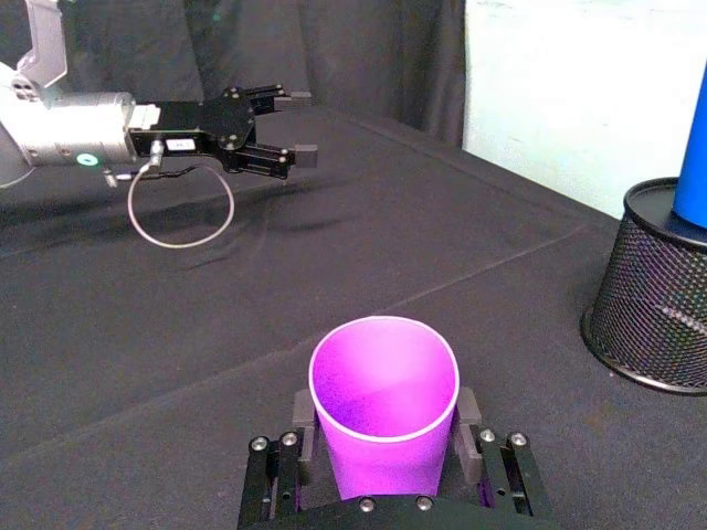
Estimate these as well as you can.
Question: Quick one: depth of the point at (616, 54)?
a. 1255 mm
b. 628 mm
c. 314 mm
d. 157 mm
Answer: b.

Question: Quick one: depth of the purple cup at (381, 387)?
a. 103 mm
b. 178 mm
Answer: b.

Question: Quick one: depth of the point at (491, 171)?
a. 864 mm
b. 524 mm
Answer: b.

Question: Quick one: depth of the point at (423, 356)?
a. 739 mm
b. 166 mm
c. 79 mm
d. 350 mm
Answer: b.

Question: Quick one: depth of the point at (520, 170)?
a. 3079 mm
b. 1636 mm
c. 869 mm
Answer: c.

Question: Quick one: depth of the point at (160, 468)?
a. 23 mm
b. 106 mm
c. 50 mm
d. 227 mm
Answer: d.

